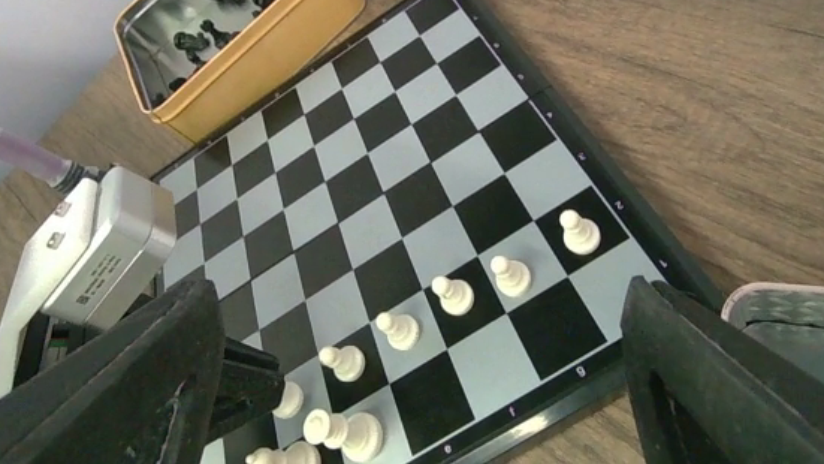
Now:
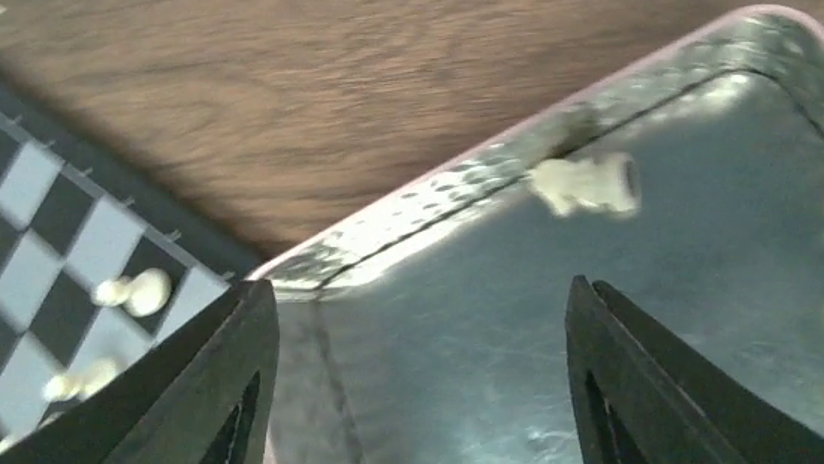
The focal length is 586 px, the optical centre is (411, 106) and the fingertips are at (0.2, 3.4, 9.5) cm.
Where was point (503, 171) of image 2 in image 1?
out of view
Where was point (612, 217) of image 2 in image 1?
out of view
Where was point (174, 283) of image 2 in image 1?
[604, 241]
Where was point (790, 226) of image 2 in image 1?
out of view
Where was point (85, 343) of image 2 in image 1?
[506, 241]
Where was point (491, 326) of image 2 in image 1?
out of view
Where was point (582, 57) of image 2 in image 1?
out of view
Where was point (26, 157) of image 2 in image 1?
[495, 77]
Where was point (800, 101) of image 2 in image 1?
out of view
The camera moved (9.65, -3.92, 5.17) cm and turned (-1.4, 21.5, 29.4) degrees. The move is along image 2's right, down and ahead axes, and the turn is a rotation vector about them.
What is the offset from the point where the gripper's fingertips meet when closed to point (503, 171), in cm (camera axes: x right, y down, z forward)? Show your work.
Same point in image 1: out of view, so can't triangulate
Estimated depth ≈ 18.2 cm
Right of the camera = (x - centre x) · depth / focal length = (503 - 411) · 18.2 / 586 = 2.9 cm
Down from the camera = (y - centre y) · depth / focal length = (171 - 106) · 18.2 / 586 = 2.0 cm
From the fingertips = (right, down, depth) - fingertips = (2.9, 2.0, 18.2) - (0.2, 3.4, 9.5) = (2.7, -1.4, 8.7) cm
Between the fingers? no
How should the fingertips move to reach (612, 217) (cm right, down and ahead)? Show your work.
Same point in image 1: out of view, so can't triangulate
Estimated depth ≈ 18.2 cm
Right of the camera = (x - centre x) · depth / focal length = (612 - 411) · 18.2 / 586 = 6.2 cm
Down from the camera = (y - centre y) · depth / focal length = (217 - 106) · 18.2 / 586 = 3.4 cm
From the fingertips = (right, down, depth) - fingertips = (6.2, 3.4, 18.2) - (0.2, 3.4, 9.5) = (6.0, 0.0, 8.7) cm
Between the fingers? no
